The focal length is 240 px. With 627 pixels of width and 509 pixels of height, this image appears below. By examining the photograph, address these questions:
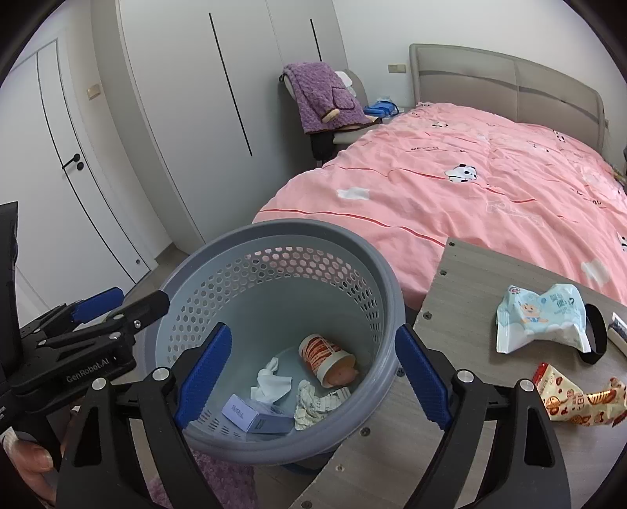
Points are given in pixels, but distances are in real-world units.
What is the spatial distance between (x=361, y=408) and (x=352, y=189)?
46.8 cm

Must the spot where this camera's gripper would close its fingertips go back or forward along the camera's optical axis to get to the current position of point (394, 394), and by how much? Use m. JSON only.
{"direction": "forward", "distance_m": 0.024}

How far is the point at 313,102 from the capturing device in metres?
1.130

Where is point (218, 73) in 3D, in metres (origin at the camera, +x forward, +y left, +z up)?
(0.913, 0.508, 1.004)

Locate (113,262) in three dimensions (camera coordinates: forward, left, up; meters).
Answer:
(1.209, 1.352, -0.002)

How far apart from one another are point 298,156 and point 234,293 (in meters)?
1.536

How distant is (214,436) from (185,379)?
0.110 metres

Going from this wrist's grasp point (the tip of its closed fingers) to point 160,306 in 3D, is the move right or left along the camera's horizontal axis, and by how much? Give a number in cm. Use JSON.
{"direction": "left", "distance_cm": 10.6}

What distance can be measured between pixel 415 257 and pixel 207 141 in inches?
45.53

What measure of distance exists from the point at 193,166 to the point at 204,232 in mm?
367

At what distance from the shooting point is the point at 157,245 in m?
1.480

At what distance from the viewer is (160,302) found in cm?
14.0

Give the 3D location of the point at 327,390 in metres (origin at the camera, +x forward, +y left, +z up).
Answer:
(0.359, -0.023, -0.213)

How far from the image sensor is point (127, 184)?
1.155 m

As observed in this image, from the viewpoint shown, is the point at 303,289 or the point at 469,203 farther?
the point at 469,203

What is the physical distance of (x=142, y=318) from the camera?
118 mm

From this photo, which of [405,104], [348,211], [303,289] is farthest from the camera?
[405,104]

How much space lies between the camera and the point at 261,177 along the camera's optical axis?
1.431m

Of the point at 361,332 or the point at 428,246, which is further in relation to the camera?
the point at 428,246

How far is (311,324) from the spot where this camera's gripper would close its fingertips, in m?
0.273

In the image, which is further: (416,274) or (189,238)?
(189,238)

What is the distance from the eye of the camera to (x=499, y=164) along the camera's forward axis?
54.1 cm

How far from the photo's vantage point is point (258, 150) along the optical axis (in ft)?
4.382

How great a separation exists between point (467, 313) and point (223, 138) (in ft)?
4.373

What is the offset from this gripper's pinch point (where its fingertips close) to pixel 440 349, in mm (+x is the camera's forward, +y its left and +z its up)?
(40, -102, -35)

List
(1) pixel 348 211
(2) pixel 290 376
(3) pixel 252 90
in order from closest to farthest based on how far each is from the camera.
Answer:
1. (2) pixel 290 376
2. (1) pixel 348 211
3. (3) pixel 252 90

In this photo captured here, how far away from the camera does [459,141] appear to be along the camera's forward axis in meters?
0.714
